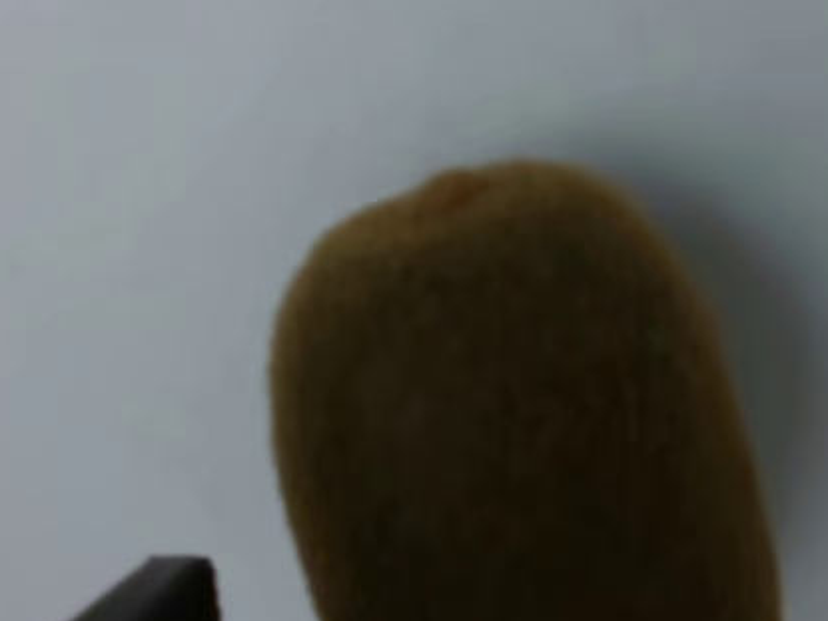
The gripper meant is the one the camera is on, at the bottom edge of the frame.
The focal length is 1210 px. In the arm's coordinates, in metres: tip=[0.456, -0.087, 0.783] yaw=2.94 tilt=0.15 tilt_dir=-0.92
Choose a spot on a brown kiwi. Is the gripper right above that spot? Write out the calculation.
Brown kiwi: at (525, 508)
Spot straight below the gripper: (602, 568)
Gap right in the image ≈ -0.007 m
Gap up in the image ≈ 0.007 m
Image right, in the arm's axes = (cos(yaw), sin(yaw)) = (cos(2.94), sin(2.94)) = (-0.980, 0.200)
Image up, in the arm's axes = (-sin(yaw), cos(yaw)) = (-0.200, -0.980)
Move = gap right × image right + gap up × image up = -0.007 × (-0.980, 0.200) + 0.007 × (-0.200, -0.980) = (0.005, -0.008) m
Target = tip + move = (0.456, -0.087) + (0.005, -0.008) = (0.461, -0.095) m
Distance to move = √(0.005² + (-0.008)²) = 0.009 m
Lined up (within 0.02 m)? 0.009 < 0.02, so yes
